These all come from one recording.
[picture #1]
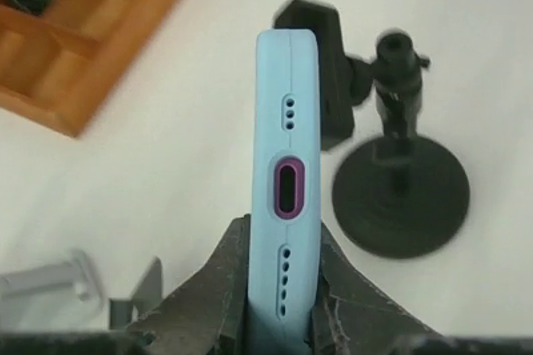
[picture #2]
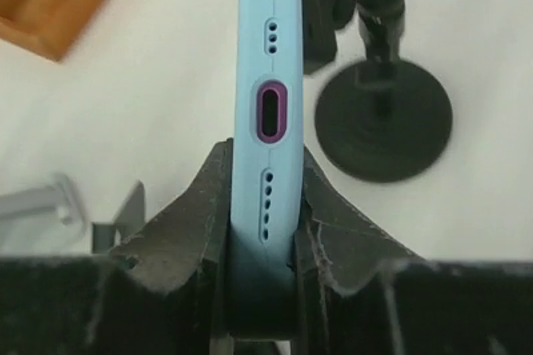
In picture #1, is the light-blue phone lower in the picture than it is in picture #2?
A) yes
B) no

A

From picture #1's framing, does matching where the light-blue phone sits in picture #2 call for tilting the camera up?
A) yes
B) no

B

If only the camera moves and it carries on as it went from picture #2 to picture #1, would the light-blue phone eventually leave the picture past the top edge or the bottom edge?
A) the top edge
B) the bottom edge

B

